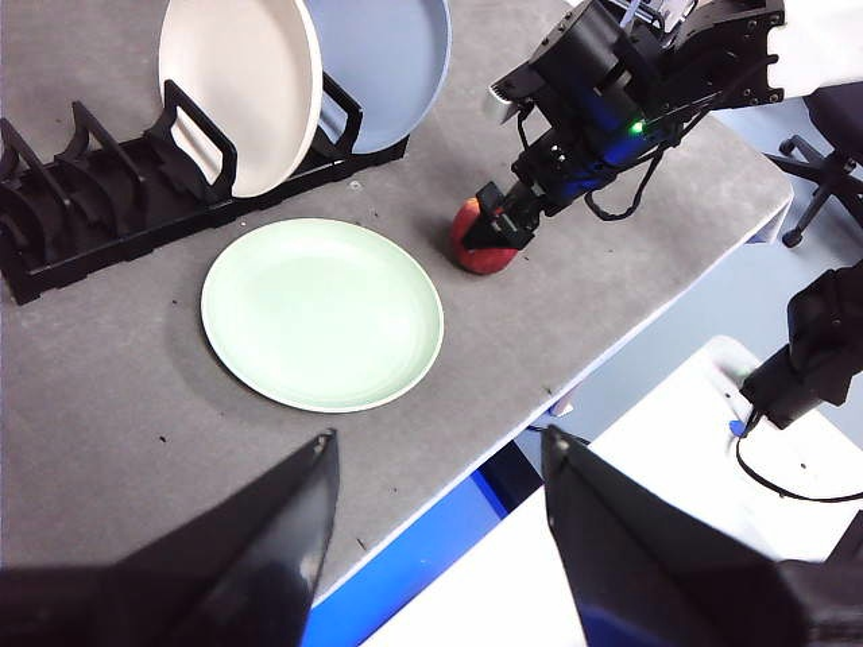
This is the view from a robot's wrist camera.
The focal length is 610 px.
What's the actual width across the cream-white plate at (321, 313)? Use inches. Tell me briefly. It measures about 7.9in.
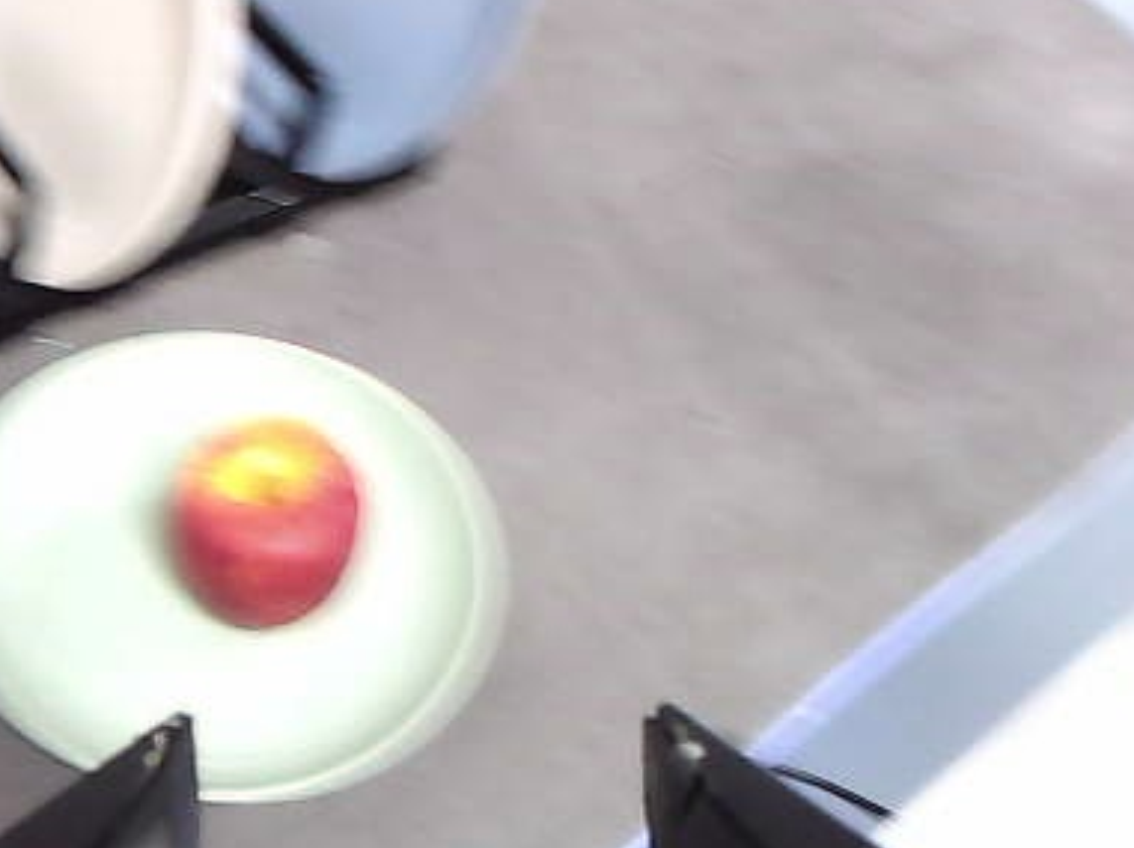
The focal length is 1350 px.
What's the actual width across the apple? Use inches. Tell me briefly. It measures about 2.6in.
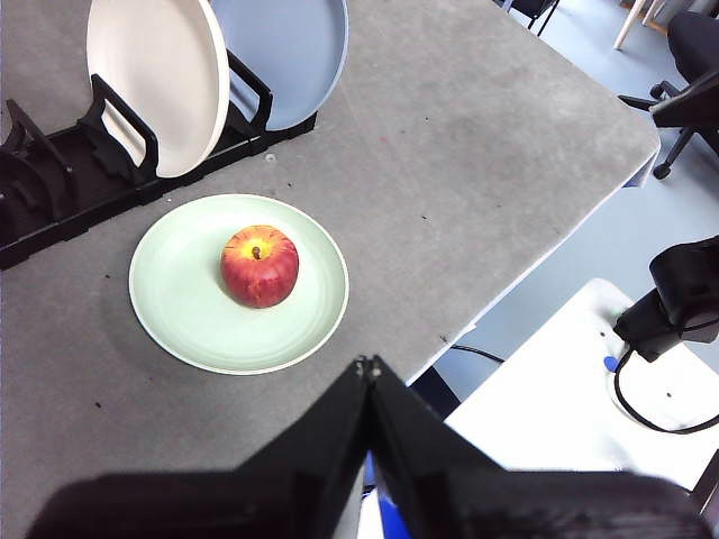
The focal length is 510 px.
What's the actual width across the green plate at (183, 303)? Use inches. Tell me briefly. It measures about 7.8in.
